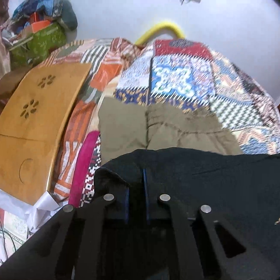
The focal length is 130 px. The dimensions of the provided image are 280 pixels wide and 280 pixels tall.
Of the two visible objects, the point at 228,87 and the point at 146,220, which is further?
the point at 228,87

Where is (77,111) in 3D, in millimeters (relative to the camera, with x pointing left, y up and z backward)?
(197, 91, -373)

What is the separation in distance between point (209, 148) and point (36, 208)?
1.146 feet

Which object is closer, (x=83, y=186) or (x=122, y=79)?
(x=83, y=186)

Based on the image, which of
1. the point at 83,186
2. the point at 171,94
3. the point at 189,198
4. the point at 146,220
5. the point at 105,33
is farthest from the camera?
the point at 105,33

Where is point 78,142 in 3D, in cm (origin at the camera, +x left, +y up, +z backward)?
(16.4, -0.6, -32.9)

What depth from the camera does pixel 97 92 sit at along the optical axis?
494 millimetres

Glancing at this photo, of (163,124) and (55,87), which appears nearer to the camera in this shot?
(163,124)

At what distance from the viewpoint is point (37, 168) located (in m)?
0.240

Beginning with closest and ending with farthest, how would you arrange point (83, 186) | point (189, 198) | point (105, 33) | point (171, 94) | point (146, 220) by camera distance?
1. point (146, 220)
2. point (189, 198)
3. point (83, 186)
4. point (171, 94)
5. point (105, 33)

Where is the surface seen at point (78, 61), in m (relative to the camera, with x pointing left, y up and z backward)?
(0.282, 0.358, -0.481)

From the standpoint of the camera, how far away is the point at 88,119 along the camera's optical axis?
1.252 ft

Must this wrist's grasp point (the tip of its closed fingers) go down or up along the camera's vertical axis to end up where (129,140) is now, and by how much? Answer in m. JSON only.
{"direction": "up", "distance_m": 0.033}

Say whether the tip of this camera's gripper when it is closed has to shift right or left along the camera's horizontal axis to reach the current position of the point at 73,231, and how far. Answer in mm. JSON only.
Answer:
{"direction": "left", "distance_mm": 33}

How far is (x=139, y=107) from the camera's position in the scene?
0.877ft

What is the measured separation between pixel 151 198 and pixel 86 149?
0.205 metres

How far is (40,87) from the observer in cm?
35.6

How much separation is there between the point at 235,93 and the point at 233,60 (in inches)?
48.72

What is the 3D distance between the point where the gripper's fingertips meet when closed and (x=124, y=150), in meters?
0.086

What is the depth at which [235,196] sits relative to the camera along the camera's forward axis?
0.154 metres

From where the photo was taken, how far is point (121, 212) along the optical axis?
6.7 cm

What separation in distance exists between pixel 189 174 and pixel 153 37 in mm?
1312

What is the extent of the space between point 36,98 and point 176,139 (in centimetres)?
44.9

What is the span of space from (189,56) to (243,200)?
47.2 centimetres

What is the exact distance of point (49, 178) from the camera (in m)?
0.238

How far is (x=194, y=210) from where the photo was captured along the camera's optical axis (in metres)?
0.066

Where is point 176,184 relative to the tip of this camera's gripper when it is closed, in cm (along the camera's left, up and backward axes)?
(-4.9, -2.2, -2.5)
